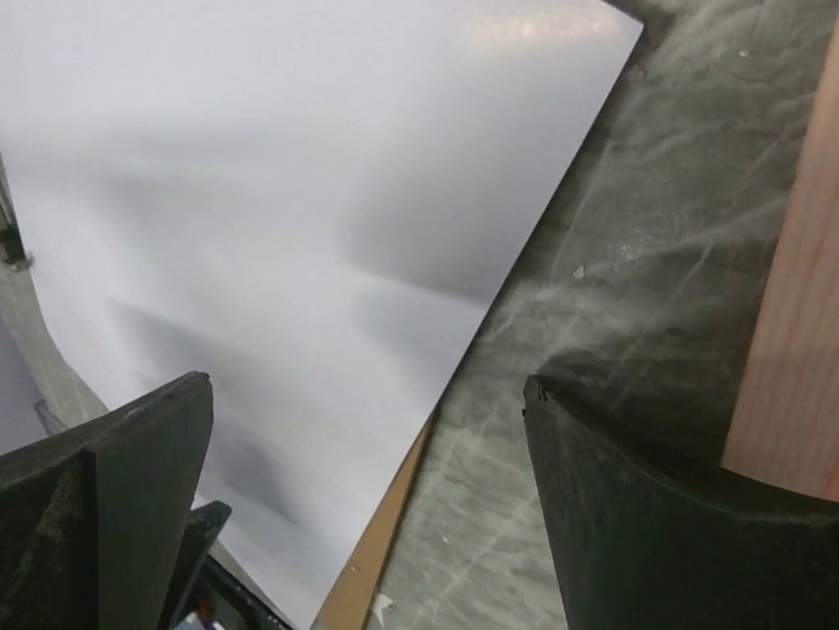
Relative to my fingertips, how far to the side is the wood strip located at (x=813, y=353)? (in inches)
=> Right 3.1 inches.
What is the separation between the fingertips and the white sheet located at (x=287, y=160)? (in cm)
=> 7.2 centimeters.
